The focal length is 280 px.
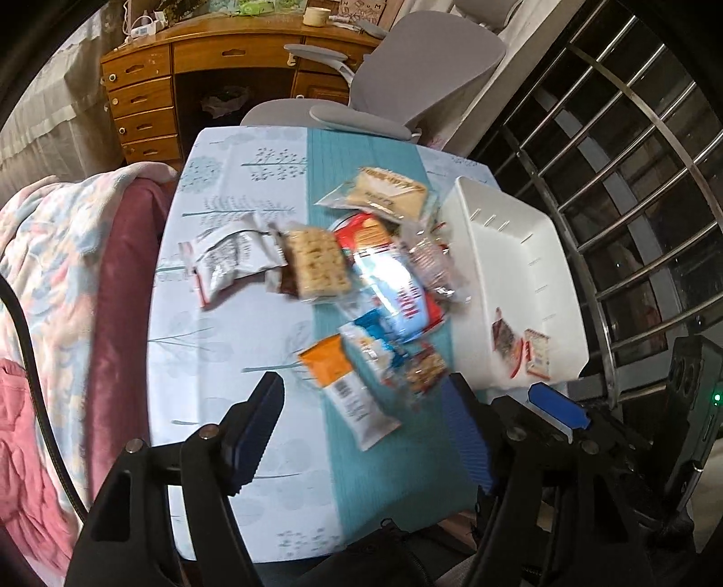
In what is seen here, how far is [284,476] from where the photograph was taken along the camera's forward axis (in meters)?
0.25

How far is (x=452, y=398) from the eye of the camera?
10.3 cm

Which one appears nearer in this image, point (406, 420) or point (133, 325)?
point (406, 420)

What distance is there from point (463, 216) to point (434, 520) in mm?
414

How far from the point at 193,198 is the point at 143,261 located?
31.0 centimetres

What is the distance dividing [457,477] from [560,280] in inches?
15.07

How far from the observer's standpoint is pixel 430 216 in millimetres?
363

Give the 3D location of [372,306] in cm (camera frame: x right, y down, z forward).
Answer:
(1.6, 0.0, 35.5)

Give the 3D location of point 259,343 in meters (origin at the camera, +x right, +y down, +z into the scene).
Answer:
(-0.113, 0.041, 0.298)

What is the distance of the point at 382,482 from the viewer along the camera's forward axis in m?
0.28

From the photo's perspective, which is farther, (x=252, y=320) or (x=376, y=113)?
(x=376, y=113)

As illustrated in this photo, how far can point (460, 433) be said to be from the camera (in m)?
0.09

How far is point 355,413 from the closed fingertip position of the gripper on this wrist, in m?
0.17

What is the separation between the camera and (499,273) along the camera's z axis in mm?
453

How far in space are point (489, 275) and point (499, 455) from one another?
428 mm

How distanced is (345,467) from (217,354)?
0.625ft

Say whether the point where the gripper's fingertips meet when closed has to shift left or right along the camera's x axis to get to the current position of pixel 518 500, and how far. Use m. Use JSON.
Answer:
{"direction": "right", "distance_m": 0.040}

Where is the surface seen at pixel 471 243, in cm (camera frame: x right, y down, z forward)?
(14.4, -8.2, 33.3)

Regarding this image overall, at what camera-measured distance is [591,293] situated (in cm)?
46.1

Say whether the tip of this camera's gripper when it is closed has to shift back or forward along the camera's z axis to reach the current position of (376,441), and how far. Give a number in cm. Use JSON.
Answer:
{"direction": "forward", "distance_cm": 15.4}

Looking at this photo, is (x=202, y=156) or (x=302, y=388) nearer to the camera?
(x=302, y=388)

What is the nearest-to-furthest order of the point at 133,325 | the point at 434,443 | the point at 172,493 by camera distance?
the point at 172,493
the point at 434,443
the point at 133,325

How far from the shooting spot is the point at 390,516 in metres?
0.26

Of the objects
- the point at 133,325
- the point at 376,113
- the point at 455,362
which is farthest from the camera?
the point at 376,113

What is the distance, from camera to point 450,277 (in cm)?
28.1

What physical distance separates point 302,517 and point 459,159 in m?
0.73

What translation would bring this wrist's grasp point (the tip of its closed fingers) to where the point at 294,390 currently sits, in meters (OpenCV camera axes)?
(-0.071, 0.057, 0.161)
